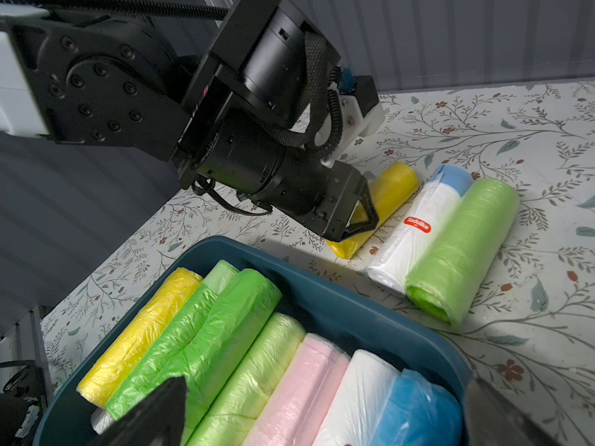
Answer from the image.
The yellow roll seen at column 99, row 383 is the target; the vertical direction the green roll seen at column 444, row 279 needs to travel in the image is down.
For the yellow roll seen at column 99, row 383 to line up with the gripper, a person would need to move it in this view to the right.
The yellow roll seen at column 99, row 383 sits, compared with the green roll seen at column 444, row 279, to the left in the photo.
